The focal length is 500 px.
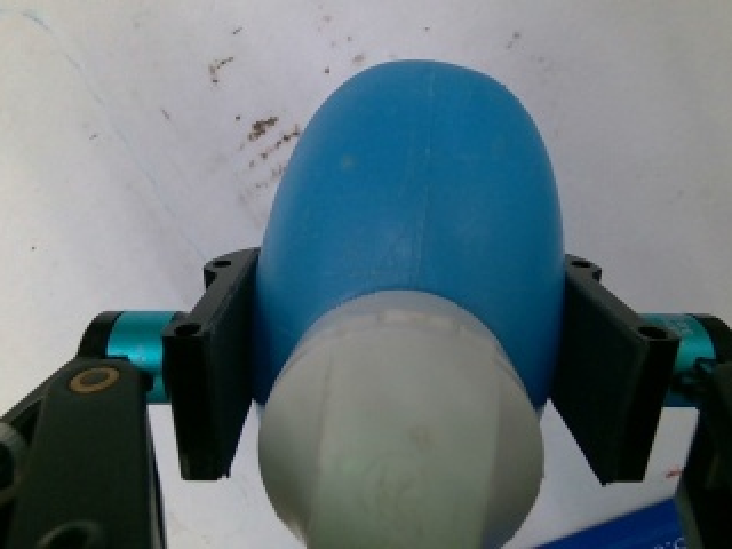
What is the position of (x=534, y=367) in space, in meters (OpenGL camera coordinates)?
(0.030, -0.017, -0.090)

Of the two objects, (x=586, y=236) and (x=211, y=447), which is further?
(x=586, y=236)

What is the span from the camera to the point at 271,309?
9.1 centimetres

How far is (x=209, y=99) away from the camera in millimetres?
227

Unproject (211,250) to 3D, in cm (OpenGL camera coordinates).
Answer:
(-7.7, 1.2, -24.6)

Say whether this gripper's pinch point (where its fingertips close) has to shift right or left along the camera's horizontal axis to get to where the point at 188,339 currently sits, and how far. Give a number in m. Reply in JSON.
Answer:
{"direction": "left", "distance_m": 0.034}

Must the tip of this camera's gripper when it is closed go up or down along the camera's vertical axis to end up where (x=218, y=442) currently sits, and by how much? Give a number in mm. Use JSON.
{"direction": "down", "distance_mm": 21}

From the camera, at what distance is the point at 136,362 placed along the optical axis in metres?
0.08

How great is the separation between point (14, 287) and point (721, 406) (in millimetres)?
305

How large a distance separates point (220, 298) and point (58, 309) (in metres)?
0.22

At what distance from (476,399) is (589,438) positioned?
0.04 meters

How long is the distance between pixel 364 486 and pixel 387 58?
0.20m

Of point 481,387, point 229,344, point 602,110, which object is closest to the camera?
point 481,387

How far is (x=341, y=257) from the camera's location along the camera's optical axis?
85mm

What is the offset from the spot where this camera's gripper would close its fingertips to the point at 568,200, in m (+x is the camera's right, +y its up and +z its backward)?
(0.086, 0.041, -0.118)

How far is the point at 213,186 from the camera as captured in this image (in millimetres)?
237

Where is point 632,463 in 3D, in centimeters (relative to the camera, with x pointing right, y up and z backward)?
(4.4, -3.1, -8.2)

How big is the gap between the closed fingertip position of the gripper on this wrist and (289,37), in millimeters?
159

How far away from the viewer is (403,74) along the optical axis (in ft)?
0.33

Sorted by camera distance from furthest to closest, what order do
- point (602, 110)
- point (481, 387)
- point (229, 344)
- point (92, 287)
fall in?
point (92, 287) > point (602, 110) > point (229, 344) > point (481, 387)

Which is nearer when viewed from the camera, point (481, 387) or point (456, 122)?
point (481, 387)

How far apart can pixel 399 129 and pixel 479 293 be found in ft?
0.11

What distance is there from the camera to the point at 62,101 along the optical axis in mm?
232

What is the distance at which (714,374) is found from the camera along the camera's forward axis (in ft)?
0.24

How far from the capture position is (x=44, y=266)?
25.4cm

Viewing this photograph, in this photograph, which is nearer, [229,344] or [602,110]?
[229,344]

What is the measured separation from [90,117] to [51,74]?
2.7 centimetres
